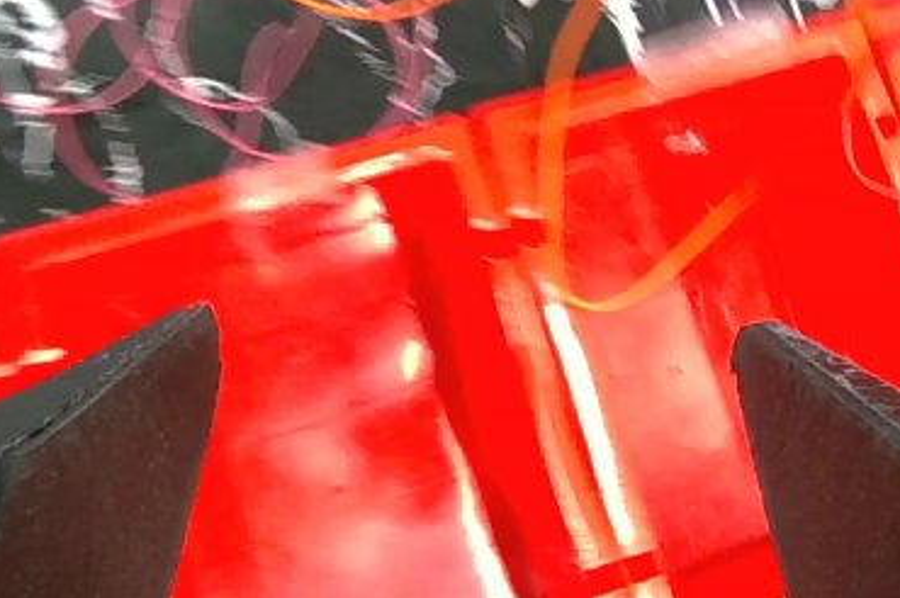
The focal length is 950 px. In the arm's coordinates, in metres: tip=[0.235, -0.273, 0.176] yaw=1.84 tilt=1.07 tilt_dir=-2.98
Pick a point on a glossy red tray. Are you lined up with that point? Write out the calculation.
Glossy red tray: at (477, 531)
Going straight down, the gripper lands at: (382, 376)
Error right in the image ~ 0.032 m
Error up in the image ~ -0.048 m
Image right, in the arm's axes = (cos(yaw), sin(yaw)) = (cos(1.84), sin(1.84)) = (-0.266, 0.964)
Image up, in the arm's axes = (-sin(yaw), cos(yaw)) = (-0.964, -0.266)
Move = error right * image right + error up * image up = 0.032 * (-0.266, 0.964) + (-0.048) * (-0.964, -0.266) = (0.038, 0.044) m
New position = tip + move = (0.235, -0.273) + (0.038, 0.044) = (0.273, -0.229) m
Distance to move = sqrt(0.038**2 + 0.044**2) = 0.058 m
Lined up (within 0.02 m)? 0.058 >= 0.02, so no
